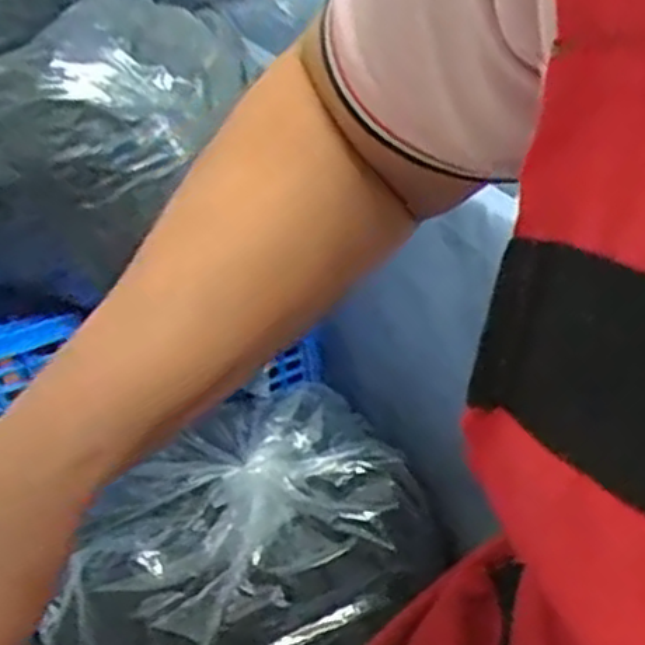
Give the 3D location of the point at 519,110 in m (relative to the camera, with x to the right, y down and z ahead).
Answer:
(0.059, -0.062, 0.276)

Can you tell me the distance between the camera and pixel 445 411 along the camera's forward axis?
3.085 feet

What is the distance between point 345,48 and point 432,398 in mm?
624

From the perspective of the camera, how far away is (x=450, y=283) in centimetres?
77.3

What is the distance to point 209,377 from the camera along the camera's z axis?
0.335m

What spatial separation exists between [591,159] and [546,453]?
6.7 centimetres

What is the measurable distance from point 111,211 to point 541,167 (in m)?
0.612

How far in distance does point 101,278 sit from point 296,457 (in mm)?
229

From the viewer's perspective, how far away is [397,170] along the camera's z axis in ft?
1.295

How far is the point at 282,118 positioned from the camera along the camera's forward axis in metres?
0.376

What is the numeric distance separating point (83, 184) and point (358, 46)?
46.3cm

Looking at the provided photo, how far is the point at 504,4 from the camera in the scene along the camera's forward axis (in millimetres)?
242

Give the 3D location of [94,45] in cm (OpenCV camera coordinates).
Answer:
(-17.6, -21.4, 78.4)

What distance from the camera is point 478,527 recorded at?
3.382 feet

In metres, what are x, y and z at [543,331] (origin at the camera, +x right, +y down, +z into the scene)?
(0.052, 0.002, 0.209)

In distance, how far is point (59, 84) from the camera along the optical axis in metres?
0.762

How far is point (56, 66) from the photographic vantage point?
76.1 centimetres

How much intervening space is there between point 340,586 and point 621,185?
2.083ft
